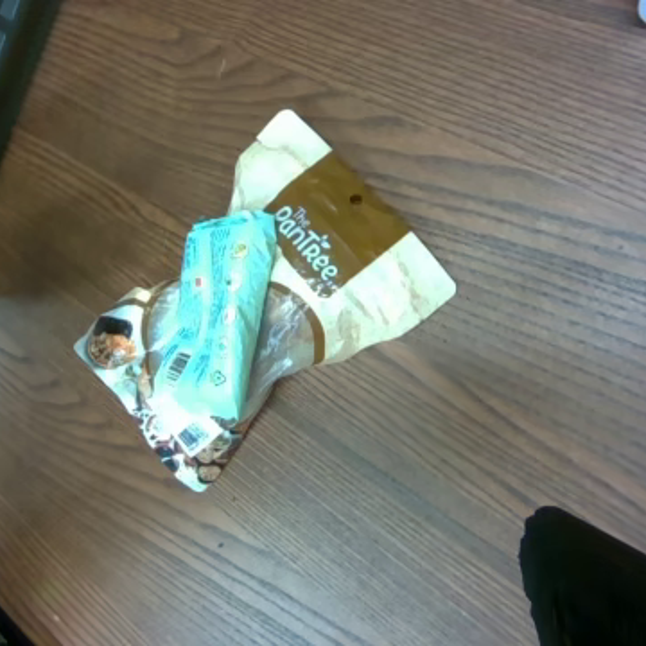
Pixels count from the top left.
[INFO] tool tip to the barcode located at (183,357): 27.6 centimeters.
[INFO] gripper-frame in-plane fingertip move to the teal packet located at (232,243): Left by 0.9 centimeters, then down by 2.9 centimeters.
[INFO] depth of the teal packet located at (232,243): 34.1 centimeters.
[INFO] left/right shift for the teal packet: Left by 0.9 centimeters.
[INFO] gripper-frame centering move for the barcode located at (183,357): Left by 4.0 centimeters, then down by 10.3 centimeters.
